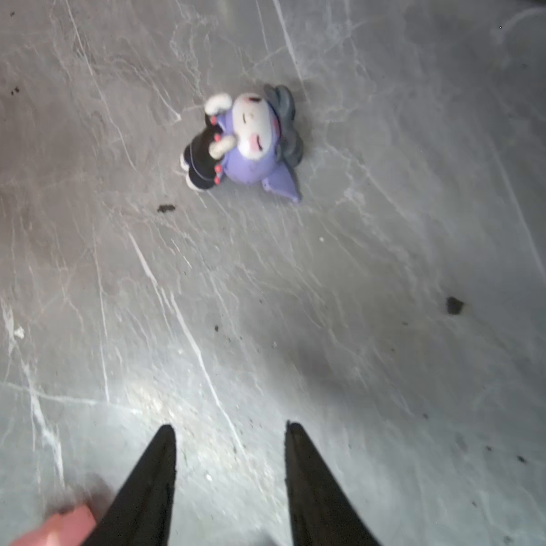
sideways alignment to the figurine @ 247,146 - 0.9 cm right.
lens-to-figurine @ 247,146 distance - 12.6 cm.
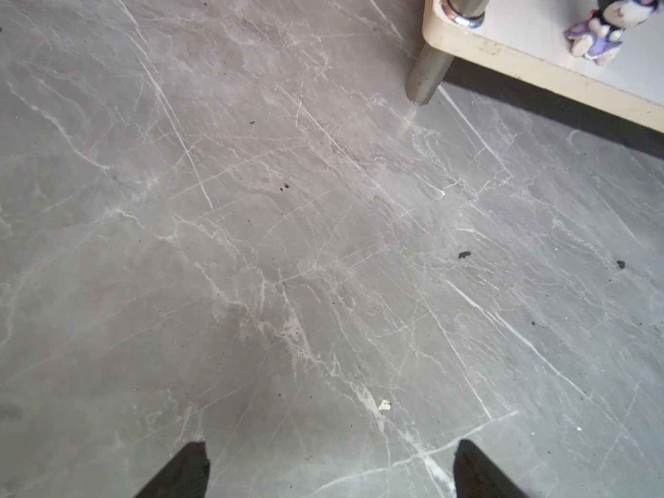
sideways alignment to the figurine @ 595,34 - 17.6 cm right.
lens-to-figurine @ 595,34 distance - 20.6 cm.
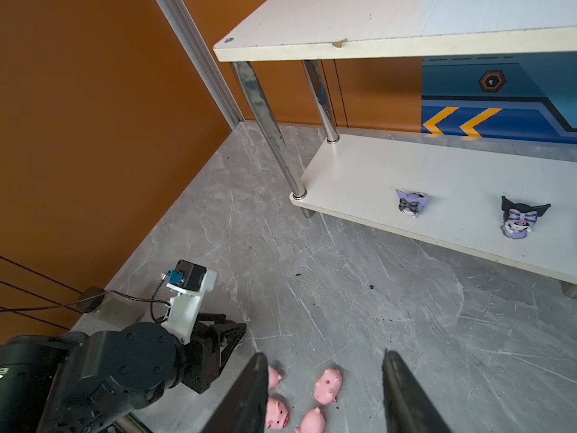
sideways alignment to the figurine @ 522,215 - 26.1 cm right.
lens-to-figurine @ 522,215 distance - 35.6 cm.
